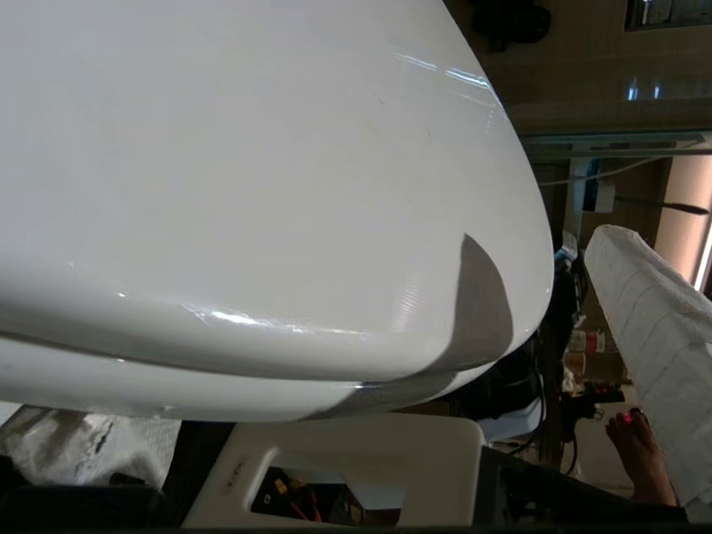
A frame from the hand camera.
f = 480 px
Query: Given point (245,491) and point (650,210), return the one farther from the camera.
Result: Point (650,210) lies farther out.
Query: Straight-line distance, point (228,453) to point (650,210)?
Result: Estimated: 1.730 metres.
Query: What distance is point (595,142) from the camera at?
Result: I'd say 1.183 metres.
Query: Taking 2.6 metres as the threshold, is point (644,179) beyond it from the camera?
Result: No.
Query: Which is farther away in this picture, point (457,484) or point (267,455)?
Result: Point (267,455) is the more distant one.
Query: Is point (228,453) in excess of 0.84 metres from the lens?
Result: No.
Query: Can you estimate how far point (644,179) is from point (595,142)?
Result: That's roughly 0.603 metres.
